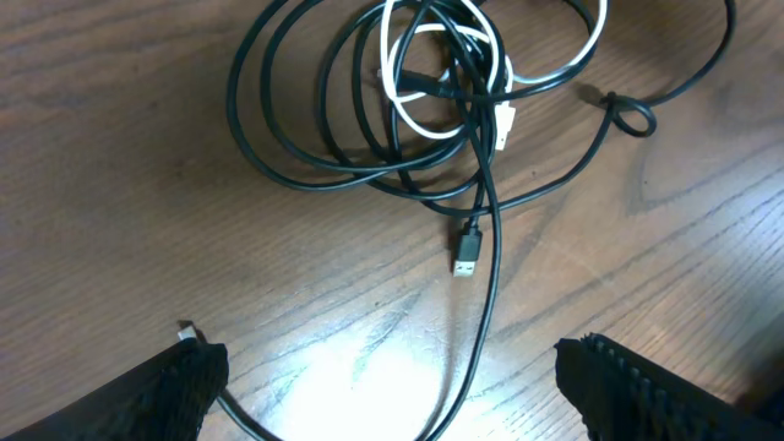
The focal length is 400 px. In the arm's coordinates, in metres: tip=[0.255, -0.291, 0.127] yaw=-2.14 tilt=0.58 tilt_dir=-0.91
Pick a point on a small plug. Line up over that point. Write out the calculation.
Small plug: at (469, 243)
Spot straight below the gripper: (342, 301)
Error right in the picture ≈ 0.073 m
Error up in the picture ≈ 0.034 m
Picture right, in the arm's axes = (cos(yaw), sin(yaw)) = (cos(-2.14), sin(-2.14)) = (-0.539, -0.842)
Picture up, in the arm's axes = (-sin(yaw), cos(yaw)) = (0.842, -0.539)
Move = error right × picture right + error up × picture up = 0.073 × (-0.539, -0.842) + 0.034 × (0.842, -0.539) = (-0.011, -0.080) m
Target = tip + move = (0.255, -0.291) + (-0.011, -0.080) = (0.244, -0.371) m
Length of the move = √((-0.011)² + (-0.080)²) = 0.081 m
Lined up to begin with (within 0.02 m)? 0.081 ≥ 0.02, so no
